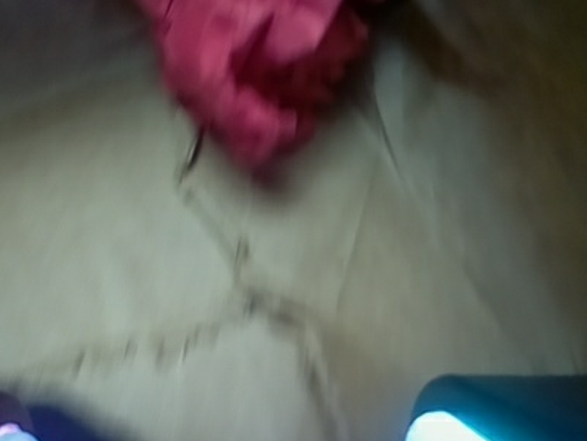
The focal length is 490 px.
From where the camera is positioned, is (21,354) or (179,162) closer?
(21,354)

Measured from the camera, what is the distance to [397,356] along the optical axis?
113 mm

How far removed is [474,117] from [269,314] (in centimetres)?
7.5

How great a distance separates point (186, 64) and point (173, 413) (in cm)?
7.2

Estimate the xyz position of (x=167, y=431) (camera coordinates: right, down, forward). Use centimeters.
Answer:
(-2.5, 4.3, 9.5)

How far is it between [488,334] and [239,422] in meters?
0.063

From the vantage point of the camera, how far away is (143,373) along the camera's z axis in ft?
0.324

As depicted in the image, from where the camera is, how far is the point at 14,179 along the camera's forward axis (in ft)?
0.371

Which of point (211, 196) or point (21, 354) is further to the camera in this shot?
point (211, 196)

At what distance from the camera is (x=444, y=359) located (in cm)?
11.6

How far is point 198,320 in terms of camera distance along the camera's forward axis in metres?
0.107

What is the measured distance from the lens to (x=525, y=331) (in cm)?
12.3

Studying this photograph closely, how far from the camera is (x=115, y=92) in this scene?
13.0 cm

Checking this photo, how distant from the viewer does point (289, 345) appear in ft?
0.357

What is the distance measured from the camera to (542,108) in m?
0.124

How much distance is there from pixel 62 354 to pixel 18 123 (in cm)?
6.4

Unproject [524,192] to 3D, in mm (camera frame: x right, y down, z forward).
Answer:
(58, -7, 131)

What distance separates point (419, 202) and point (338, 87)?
38mm

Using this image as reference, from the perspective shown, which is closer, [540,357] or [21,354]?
[21,354]

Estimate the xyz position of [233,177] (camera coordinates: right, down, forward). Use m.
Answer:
(-0.015, -0.011, 0.126)
